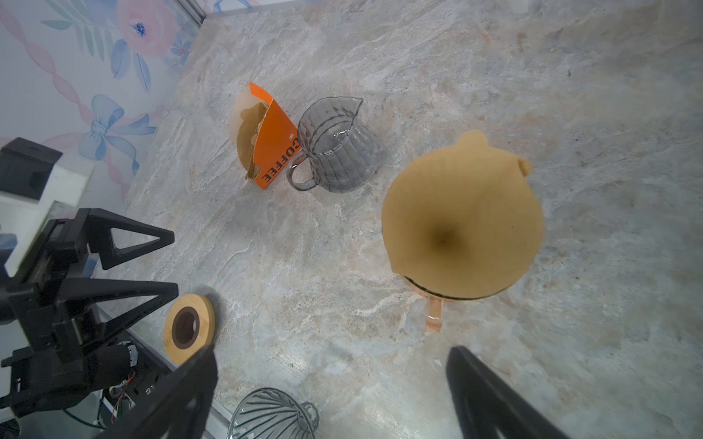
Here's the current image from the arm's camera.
At what distance from the camera does the surface at column 591, row 373 appear? (Unit: mm) No need to be exact.
It's 236 millimetres away.
Depth to the surface at column 233, row 348, please. (Unit: mm) No need to be exact.
Somewhere near 387 millimetres.
Depth reading at the surface at column 613, row 42? (Unit: mm) No need to be exact.
Roughly 298 millimetres.
What's farther from the viewpoint: the surface at column 456, row 405 or the surface at column 521, row 269?
The surface at column 521, row 269, it's more distant.
